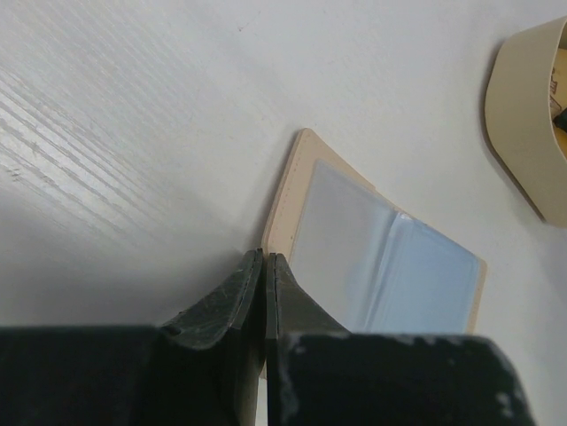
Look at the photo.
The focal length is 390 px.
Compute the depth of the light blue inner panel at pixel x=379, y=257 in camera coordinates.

Around 0.199 m.

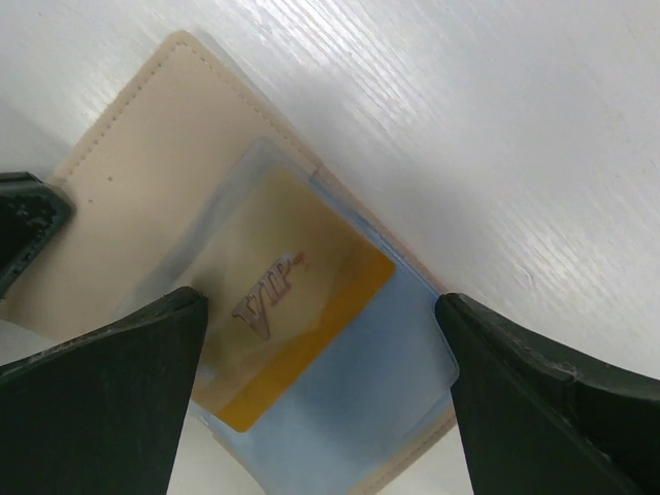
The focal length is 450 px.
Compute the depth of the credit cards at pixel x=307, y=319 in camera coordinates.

Around 0.148 m.

